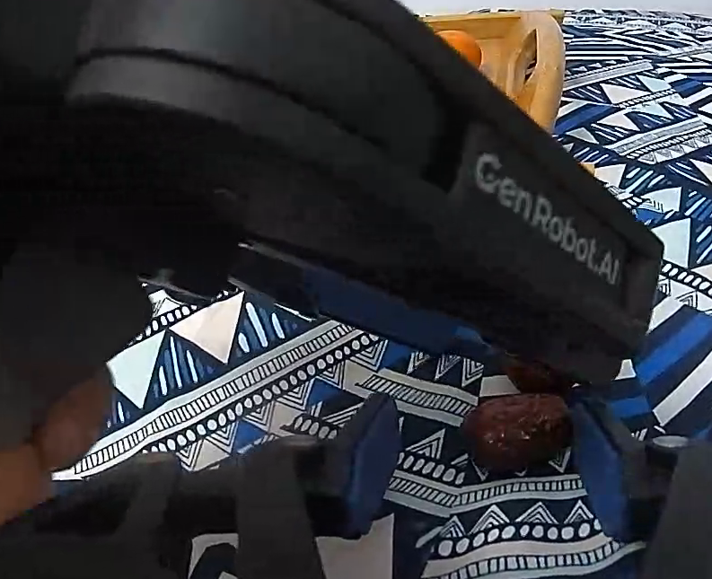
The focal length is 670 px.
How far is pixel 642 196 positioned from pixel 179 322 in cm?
19.0

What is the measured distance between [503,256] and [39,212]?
5.7 cm

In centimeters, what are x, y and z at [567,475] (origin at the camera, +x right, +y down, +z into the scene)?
(5.1, 4.6, 15.4)

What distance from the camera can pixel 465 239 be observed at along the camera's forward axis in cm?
7.1

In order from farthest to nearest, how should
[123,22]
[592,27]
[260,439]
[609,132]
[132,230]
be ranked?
1. [592,27]
2. [609,132]
3. [260,439]
4. [132,230]
5. [123,22]

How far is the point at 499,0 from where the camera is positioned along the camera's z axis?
0.66m

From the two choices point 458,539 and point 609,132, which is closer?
point 458,539

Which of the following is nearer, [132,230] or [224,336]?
[132,230]

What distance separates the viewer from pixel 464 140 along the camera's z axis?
6.9 cm

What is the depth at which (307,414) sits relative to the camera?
199mm

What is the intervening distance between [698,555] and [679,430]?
0.11m

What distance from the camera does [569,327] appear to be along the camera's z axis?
0.09m

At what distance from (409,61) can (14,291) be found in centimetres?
5.8

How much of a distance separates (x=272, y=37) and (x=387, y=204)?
0.065ft

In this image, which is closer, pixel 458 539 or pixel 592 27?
pixel 458 539

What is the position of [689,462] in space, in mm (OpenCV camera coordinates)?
(45, 25, 83)

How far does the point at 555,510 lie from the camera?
14.6 centimetres

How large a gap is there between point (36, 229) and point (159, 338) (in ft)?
0.54

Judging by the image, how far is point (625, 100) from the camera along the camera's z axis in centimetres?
34.4

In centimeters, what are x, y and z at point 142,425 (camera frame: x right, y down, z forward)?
(-7.1, 4.4, 20.8)

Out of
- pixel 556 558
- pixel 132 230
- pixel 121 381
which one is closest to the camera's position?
pixel 132 230

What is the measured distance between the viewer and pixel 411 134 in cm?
6.6

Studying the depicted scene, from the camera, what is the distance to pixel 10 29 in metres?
0.06
